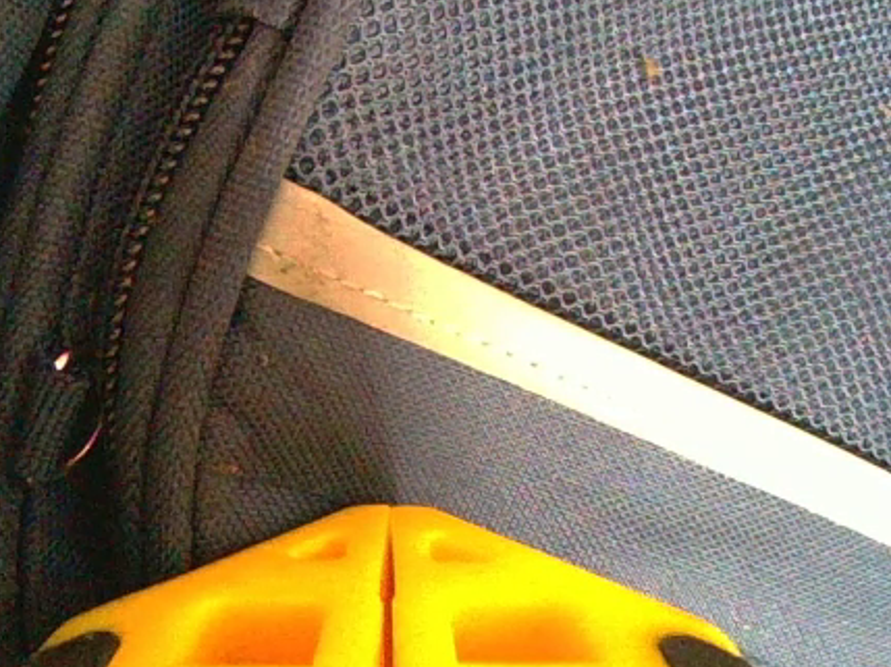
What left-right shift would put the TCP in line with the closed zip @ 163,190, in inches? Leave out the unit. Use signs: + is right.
-0.9
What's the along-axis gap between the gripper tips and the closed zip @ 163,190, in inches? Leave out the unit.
0.3
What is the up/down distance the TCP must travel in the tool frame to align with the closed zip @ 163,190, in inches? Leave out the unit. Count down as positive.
-1.6
